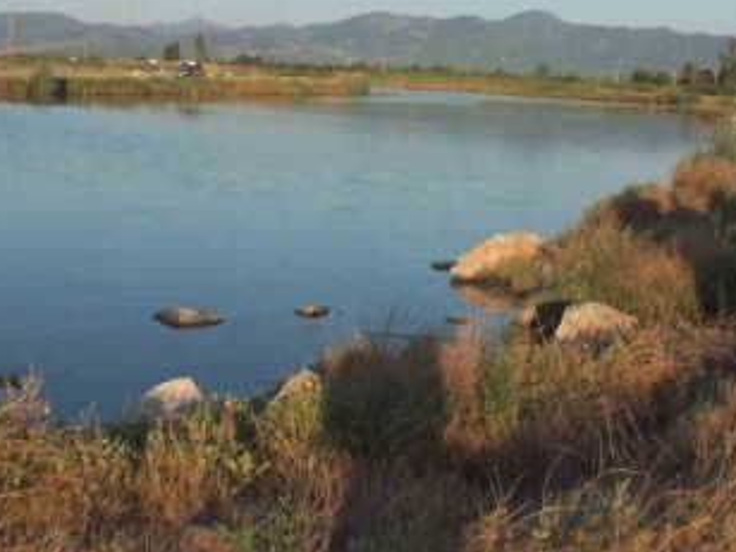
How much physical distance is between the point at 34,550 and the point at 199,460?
4.66 ft

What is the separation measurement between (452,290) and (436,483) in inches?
500

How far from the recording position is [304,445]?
23.1 ft

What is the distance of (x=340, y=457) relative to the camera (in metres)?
6.75

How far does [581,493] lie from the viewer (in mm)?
5377

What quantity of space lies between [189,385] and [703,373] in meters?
4.60

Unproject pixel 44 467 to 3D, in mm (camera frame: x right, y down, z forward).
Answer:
(-1677, 991, 6380)

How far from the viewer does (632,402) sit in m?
7.84

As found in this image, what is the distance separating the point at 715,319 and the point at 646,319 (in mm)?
1078

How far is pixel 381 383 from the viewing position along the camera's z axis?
27.2 feet

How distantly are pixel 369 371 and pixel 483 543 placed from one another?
3910 millimetres

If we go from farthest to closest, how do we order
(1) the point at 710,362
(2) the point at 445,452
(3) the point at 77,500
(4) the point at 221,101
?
(4) the point at 221,101, (1) the point at 710,362, (2) the point at 445,452, (3) the point at 77,500

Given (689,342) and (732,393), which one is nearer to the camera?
(732,393)

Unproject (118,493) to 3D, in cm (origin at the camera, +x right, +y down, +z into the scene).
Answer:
(-127, 110, 625)

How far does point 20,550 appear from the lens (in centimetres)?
515

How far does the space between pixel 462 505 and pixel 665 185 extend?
19.8 m

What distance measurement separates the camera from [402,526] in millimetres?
5409

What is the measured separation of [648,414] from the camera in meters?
7.63

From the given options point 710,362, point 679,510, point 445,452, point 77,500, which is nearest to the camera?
point 679,510

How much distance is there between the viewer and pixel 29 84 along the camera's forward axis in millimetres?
66546

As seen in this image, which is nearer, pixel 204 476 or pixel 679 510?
pixel 679 510

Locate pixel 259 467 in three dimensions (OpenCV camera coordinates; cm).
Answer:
(-60, 106, 680)

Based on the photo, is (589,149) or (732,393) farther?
(589,149)
